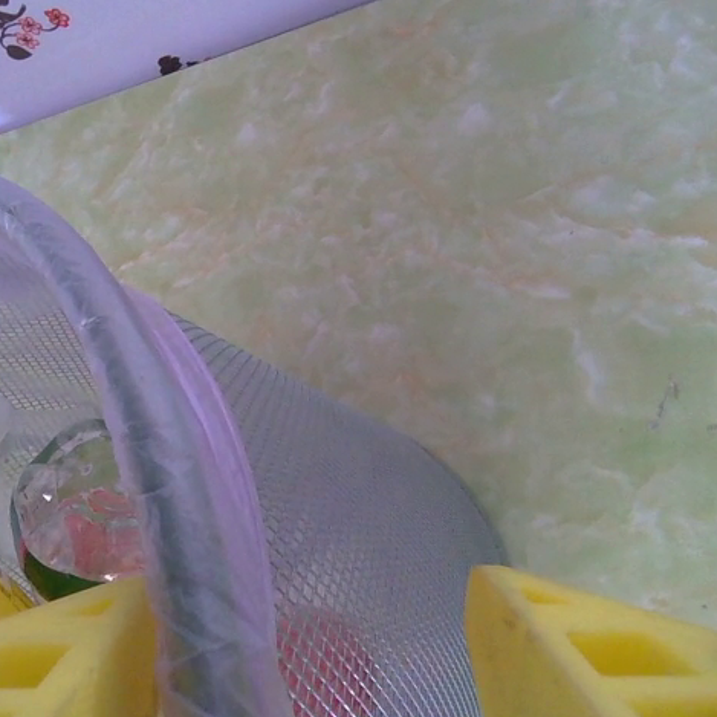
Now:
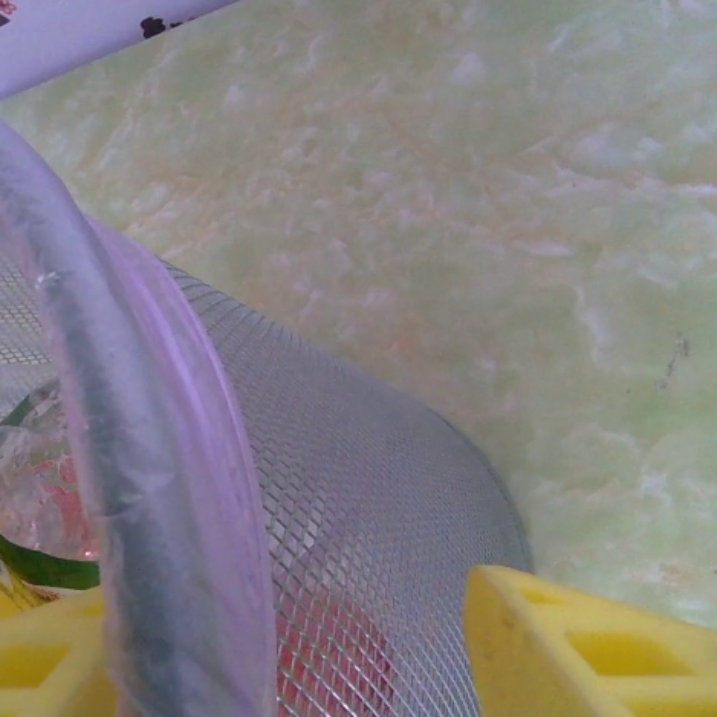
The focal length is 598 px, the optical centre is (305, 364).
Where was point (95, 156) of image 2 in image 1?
[110, 186]
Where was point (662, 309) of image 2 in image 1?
[654, 353]
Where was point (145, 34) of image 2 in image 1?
[162, 71]
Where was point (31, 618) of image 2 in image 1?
on the gripper
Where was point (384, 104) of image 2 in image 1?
[392, 148]
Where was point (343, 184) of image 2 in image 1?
[351, 222]
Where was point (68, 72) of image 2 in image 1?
[85, 104]
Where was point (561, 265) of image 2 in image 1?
[559, 307]
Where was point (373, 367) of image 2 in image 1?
[377, 399]
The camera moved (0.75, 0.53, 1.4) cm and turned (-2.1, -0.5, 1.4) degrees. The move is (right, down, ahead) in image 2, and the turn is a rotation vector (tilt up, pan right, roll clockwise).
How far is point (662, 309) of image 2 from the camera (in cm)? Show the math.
Match in image 1: (654, 353)
Lens distortion: small
Without the rotation = (654, 353) rotated by (2.1, 0.5, -1.4) degrees = (661, 322)
Disparity in y = 322 - 309 = 13 px
Pixels from centre = 322 - 364 = -42 px
Depth = (focal length × move down - pixels from centre × move ahead) / disparity = (598 × 0.53 - (-42) × 1.4) / 13 = (316.94 - (-58.8)) / 13 = 375.74 / 13 = 28.9 cm
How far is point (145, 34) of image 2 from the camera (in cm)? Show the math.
Match in image 1: (162, 71)
Lens distortion: small
Without the rotation = (162, 71) rotated by (2.1, 0.5, -1.4) degrees = (157, 48)
Disparity in y = 48 - 34 = 14 px
Pixels from centre = 48 - 364 = -316 px
Depth = (focal length × move down - pixels from centre × move ahead) / disparity = (598 × 0.53 - (-316) × 1.4) / 14 = (316.94 - (-442.4)) / 14 = 759.34 / 14 = 54.2 cm
